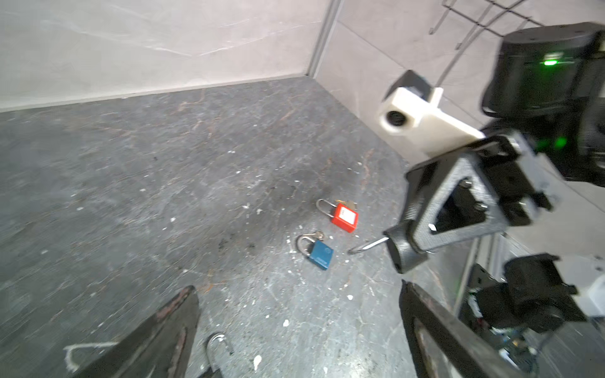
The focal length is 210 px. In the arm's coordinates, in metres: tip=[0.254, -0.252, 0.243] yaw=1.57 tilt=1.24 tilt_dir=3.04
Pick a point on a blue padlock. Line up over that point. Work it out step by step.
Blue padlock: pixel (320, 255)
Where the gripper would land: (244, 361)
Error right in the image ≈ 0.101 m
Error up in the image ≈ 0.131 m
Image right, in the arm's axes = (cos(yaw), sin(yaw)) = (cos(1.57), sin(1.57)) = (0.001, 1.000)
Image up, in the arm's axes = (-sin(yaw), cos(yaw)) = (-1.000, 0.001)
Move = error right × image right + error up × image up = 0.101 × (0.001, 1.000) + 0.131 × (-1.000, 0.001) = (-0.131, 0.101) m
Goal = tip + move = (0.254, -0.252) + (-0.131, 0.101) = (0.123, -0.151) m
Length of the move = √((-0.131)² + 0.101²) = 0.165 m
Lined up to begin with (within 0.02 m)? 0.165 ≥ 0.02, so no
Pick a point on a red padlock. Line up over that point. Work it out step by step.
Red padlock: pixel (345, 217)
Where the gripper would land: (244, 361)
Error right in the image ≈ 0.157 m
Error up in the image ≈ 0.208 m
Image right, in the arm's axes = (cos(yaw), sin(yaw)) = (cos(1.57), sin(1.57)) = (0.001, 1.000)
Image up, in the arm's axes = (-sin(yaw), cos(yaw)) = (-1.000, 0.001)
Move = error right × image right + error up × image up = 0.157 × (0.001, 1.000) + 0.208 × (-1.000, 0.001) = (-0.208, 0.157) m
Goal = tip + move = (0.254, -0.252) + (-0.208, 0.157) = (0.046, -0.095) m
Length of the move = √((-0.208)² + 0.157²) = 0.261 m
Lined up to begin with (within 0.02 m)? 0.261 ≥ 0.02, so no
